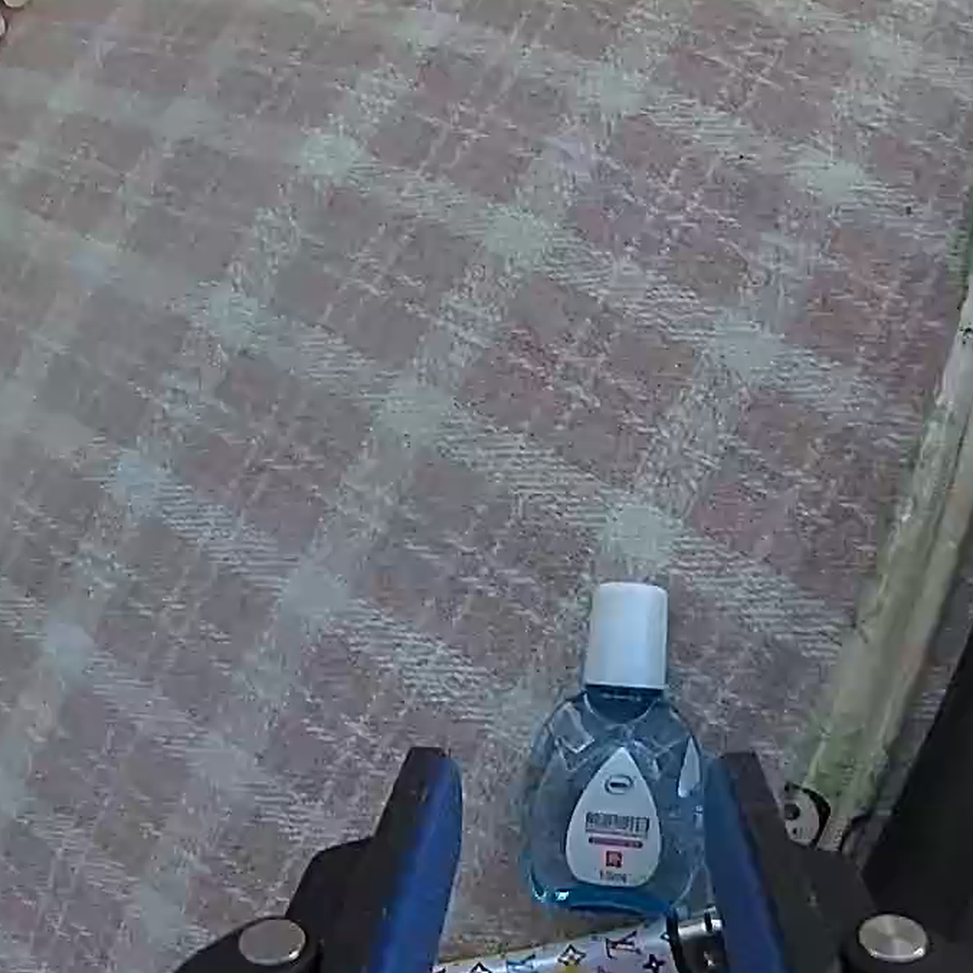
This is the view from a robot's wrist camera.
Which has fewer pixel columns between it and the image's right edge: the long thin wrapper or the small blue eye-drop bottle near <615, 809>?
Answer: the long thin wrapper
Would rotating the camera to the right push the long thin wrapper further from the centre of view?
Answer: no
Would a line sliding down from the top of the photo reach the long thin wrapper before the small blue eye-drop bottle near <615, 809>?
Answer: yes
